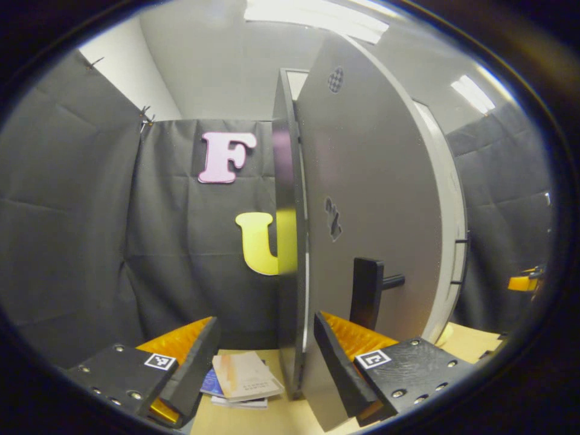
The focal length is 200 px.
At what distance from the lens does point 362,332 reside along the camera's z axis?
0.10 meters

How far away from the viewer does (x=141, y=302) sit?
575mm

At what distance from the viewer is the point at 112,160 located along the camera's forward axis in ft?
1.79

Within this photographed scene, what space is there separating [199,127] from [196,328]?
115.5cm

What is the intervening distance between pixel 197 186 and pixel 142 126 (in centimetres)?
62.8

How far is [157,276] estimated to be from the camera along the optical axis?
2.112 feet

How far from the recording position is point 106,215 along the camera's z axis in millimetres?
504

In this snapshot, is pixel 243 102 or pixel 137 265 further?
pixel 243 102

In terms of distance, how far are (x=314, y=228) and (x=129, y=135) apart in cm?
105.8

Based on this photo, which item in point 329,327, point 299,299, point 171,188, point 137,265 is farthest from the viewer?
point 171,188

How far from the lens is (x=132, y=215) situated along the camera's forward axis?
2.173ft

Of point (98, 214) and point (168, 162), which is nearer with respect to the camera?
point (98, 214)

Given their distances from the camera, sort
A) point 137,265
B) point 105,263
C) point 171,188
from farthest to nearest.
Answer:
point 171,188 → point 137,265 → point 105,263

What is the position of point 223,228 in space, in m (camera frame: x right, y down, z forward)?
(-0.295, 0.057, 0.826)

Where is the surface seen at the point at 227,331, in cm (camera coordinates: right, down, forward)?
(-26.0, 58.6, 69.6)

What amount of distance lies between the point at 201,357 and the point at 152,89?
90.34 inches

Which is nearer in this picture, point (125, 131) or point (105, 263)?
point (105, 263)

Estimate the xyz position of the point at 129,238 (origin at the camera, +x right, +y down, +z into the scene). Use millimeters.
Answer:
(-699, 104, 630)

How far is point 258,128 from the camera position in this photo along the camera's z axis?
101.7cm

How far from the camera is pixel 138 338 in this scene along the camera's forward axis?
1.517 ft

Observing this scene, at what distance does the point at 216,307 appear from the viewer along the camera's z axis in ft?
2.33

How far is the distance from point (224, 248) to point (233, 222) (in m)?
0.14

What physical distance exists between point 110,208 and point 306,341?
2.852 feet
